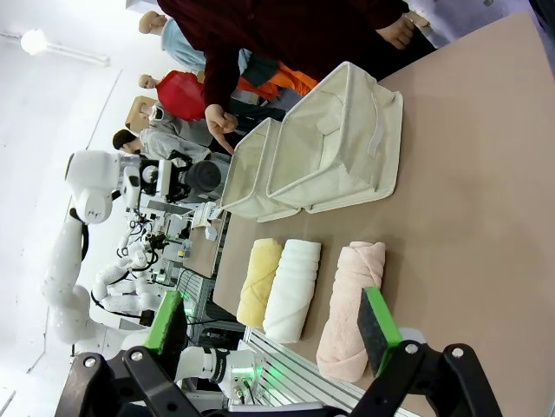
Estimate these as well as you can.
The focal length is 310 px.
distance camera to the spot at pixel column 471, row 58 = 40.6 cm.
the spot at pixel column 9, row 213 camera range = 372.8 cm.
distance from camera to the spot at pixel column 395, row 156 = 51.5 cm.
